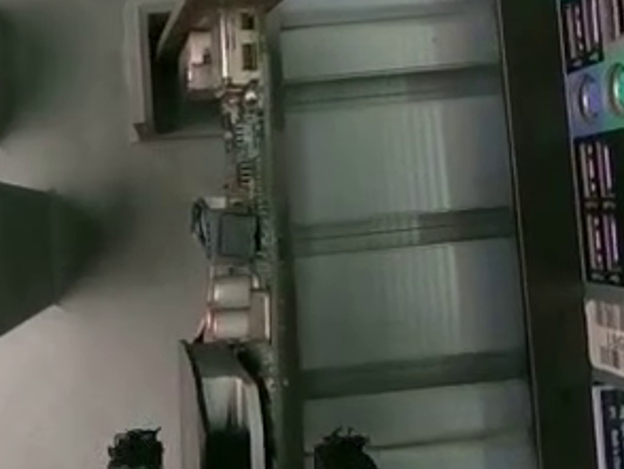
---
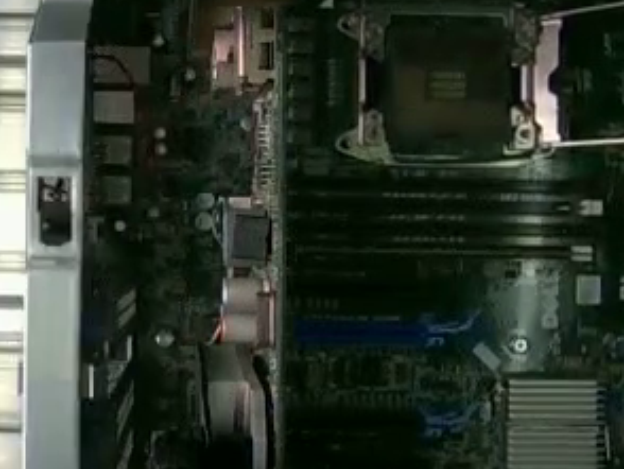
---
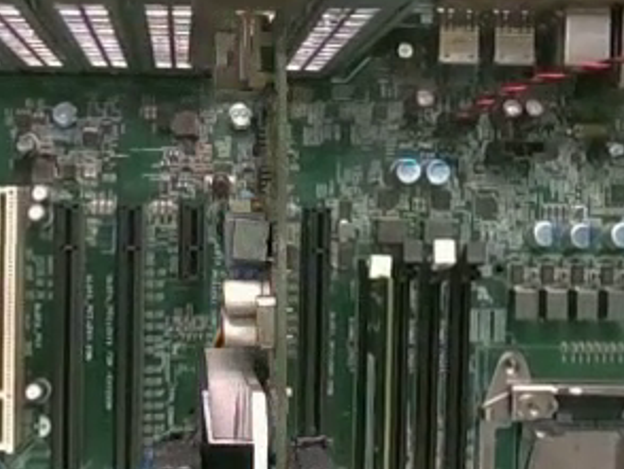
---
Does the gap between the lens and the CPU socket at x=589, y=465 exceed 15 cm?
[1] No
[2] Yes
2
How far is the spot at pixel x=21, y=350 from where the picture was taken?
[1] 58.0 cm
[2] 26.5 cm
2
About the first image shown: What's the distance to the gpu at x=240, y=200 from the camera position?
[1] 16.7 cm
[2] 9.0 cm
1
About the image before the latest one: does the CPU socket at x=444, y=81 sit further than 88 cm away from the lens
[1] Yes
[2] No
2
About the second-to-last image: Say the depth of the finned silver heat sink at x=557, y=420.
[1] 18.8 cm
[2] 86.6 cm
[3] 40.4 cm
3
